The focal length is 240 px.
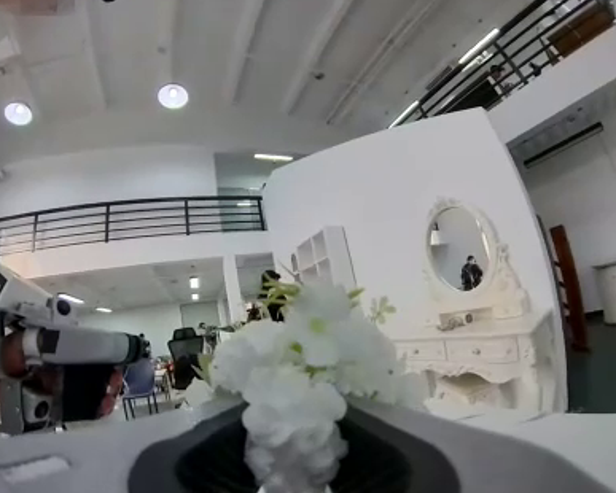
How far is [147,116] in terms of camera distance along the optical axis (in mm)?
4516

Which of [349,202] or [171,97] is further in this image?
[171,97]

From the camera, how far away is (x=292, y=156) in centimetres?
596.4

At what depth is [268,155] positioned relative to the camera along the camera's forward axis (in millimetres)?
5610

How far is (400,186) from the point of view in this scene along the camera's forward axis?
1.93 meters

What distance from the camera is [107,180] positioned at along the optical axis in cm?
379.3

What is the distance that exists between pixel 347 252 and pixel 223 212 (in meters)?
3.13

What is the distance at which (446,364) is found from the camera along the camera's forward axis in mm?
1157

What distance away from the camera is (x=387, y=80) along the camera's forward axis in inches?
208.65

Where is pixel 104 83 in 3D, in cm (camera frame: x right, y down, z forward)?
(-406.8, -351.6, 358.9)

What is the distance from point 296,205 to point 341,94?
407.0cm

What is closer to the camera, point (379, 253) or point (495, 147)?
point (495, 147)

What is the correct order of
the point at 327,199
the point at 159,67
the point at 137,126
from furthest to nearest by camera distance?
the point at 137,126
the point at 159,67
the point at 327,199

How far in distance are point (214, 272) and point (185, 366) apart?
104.03 inches

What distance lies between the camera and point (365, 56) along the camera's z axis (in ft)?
15.60

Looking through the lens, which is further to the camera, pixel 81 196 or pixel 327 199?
pixel 81 196

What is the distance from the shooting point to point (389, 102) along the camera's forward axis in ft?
19.61

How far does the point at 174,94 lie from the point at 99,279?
12.711 feet

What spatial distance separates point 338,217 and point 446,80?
264.3 cm

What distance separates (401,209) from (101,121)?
6156 millimetres

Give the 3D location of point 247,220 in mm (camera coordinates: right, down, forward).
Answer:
(-1245, -558, 4917)

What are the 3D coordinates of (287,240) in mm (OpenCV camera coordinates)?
(-330, -93, 3865)

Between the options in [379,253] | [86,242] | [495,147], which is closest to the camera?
[495,147]
